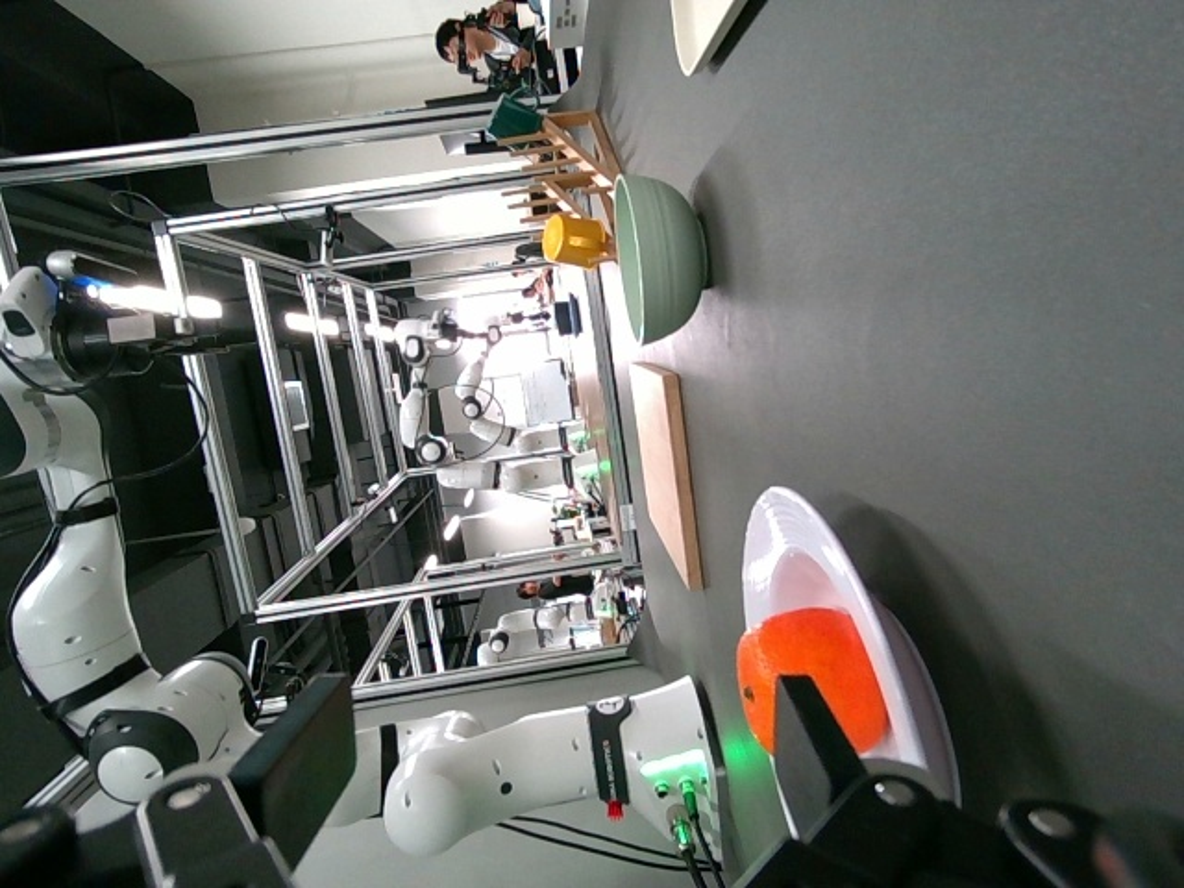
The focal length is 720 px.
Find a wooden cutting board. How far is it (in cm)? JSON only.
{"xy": [655, 387], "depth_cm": 80.5}
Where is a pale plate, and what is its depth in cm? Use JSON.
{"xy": [779, 544], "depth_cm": 34.4}
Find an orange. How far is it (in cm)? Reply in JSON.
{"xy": [816, 642], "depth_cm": 30.5}
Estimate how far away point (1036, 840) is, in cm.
9.2
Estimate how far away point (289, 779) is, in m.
0.12
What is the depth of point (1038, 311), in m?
0.19
